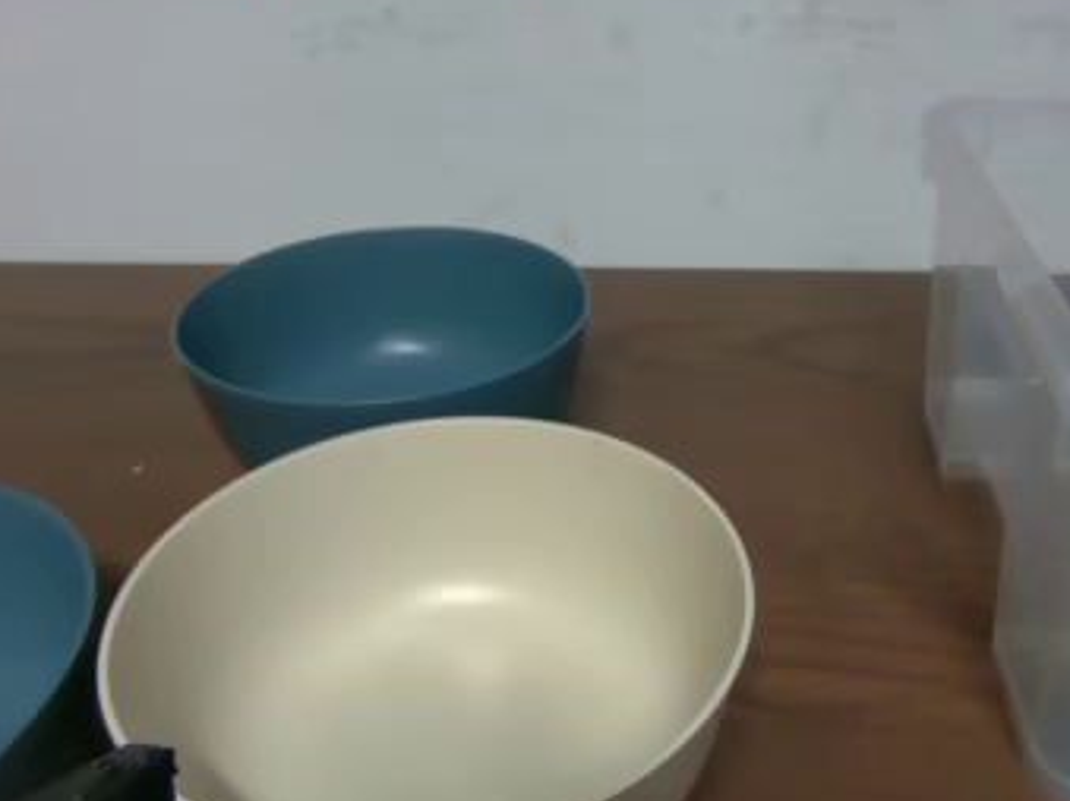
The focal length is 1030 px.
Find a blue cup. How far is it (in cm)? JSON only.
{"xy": [402, 323], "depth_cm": 49.4}
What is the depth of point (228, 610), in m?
0.300
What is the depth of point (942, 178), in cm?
39.6
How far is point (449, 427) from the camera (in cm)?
33.8
